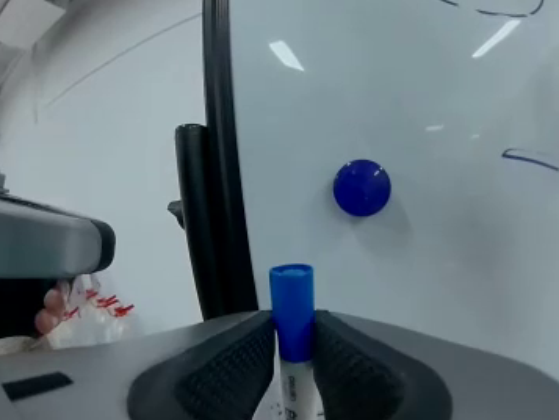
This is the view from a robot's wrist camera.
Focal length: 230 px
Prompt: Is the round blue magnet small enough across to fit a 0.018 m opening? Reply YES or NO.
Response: NO.

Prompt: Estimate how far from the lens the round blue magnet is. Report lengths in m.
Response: Roughly 0.117 m.

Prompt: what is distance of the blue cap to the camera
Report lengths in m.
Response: Roughly 0.098 m.

